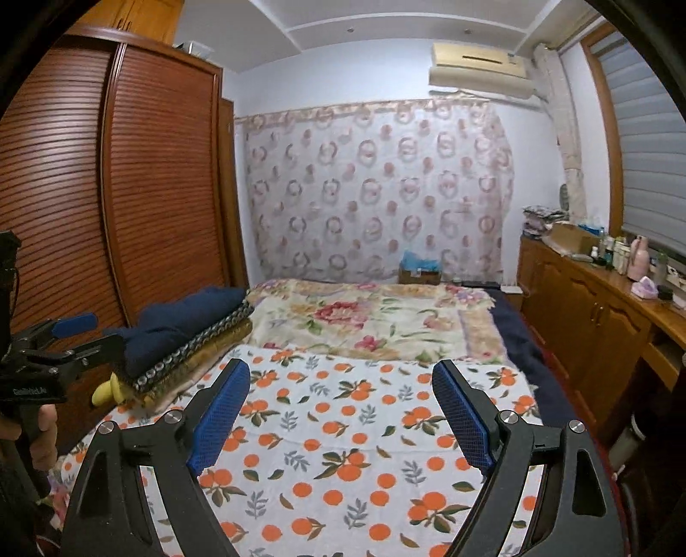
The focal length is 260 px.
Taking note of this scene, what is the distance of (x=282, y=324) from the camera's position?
1126 millimetres

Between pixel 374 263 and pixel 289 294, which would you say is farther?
pixel 374 263

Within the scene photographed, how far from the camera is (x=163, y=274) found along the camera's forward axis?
974 millimetres

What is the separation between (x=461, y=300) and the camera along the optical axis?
1235 millimetres

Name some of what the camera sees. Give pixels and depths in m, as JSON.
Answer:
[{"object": "navy garment", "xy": [185, 321], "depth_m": 0.406}]

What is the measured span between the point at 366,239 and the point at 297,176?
0.756m

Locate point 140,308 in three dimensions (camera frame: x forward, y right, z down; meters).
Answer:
(0.844, -0.760, 0.038)

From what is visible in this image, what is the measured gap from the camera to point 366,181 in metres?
1.947

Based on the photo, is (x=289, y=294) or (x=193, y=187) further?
(x=289, y=294)

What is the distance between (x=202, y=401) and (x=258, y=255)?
7.960 ft

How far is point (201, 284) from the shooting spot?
123.0cm

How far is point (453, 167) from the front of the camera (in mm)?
1736

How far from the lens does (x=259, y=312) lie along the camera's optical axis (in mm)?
1229

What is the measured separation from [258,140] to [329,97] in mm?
705

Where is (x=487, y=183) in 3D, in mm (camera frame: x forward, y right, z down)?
(1685, 1064, -836)

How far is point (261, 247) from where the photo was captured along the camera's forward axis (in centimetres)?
234.4

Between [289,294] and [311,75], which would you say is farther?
[311,75]

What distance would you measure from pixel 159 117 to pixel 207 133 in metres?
0.365
